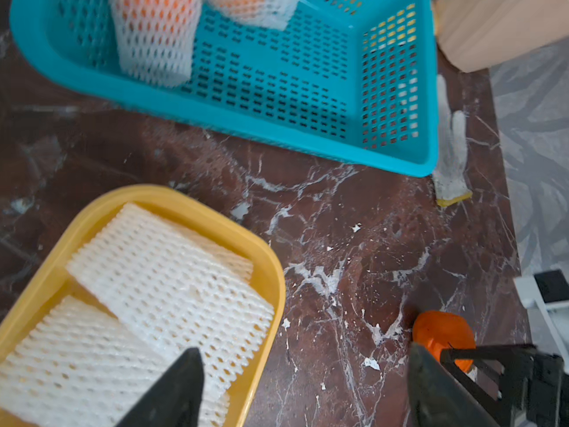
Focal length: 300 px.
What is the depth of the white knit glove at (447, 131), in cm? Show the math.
Real size ≈ 21.6 cm
Opposite edges: (443, 77), (453, 203)
Size in the image = √((453 - 443)² + (203 - 77)²) = 126 px
Depth = focal length × real size / size in the image = 300 × 21.6 / 126 = 51.4 cm
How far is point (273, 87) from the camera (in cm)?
35.1
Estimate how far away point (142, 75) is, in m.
0.256
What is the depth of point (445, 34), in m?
0.520
